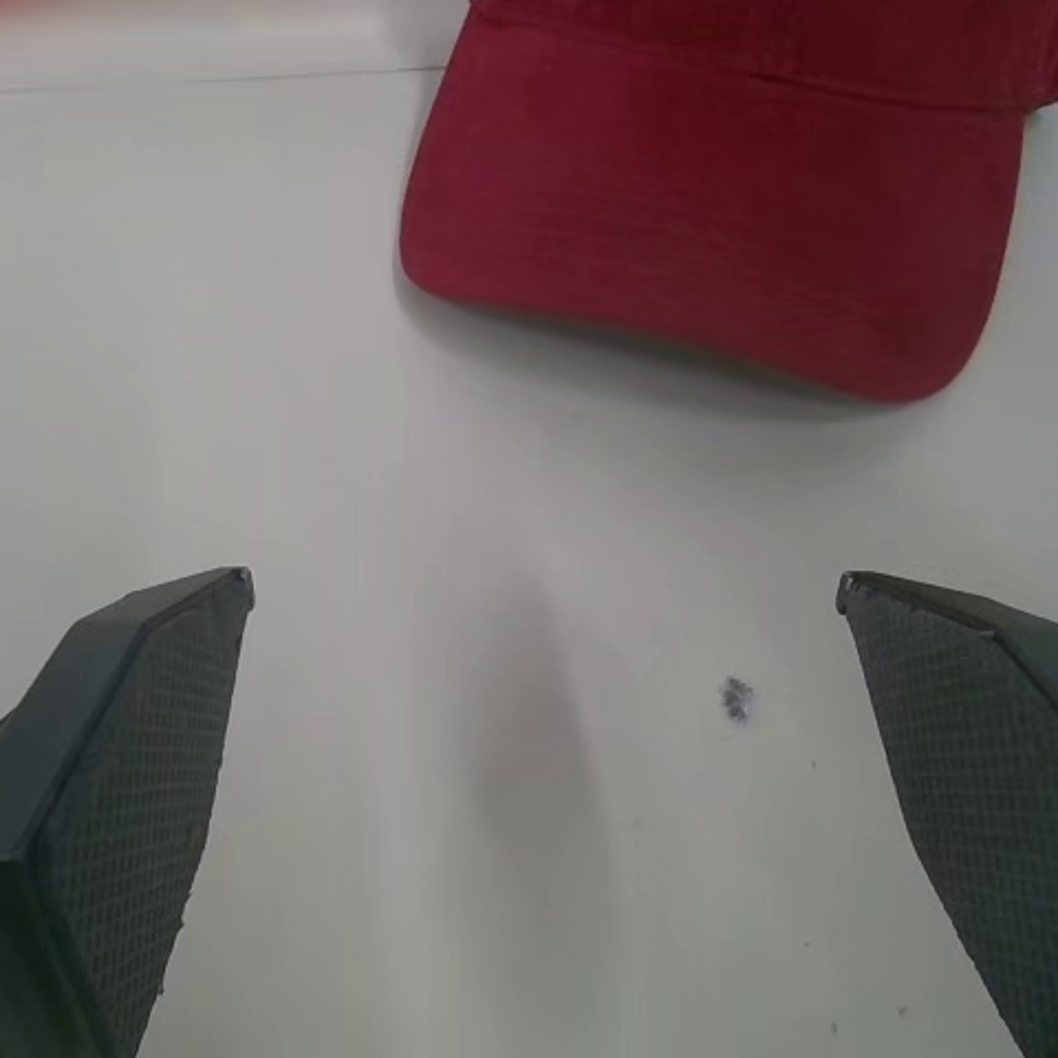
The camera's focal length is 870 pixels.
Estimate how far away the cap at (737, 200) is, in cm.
23.8
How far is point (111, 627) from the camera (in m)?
0.075
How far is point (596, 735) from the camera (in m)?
0.160
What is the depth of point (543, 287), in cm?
21.3
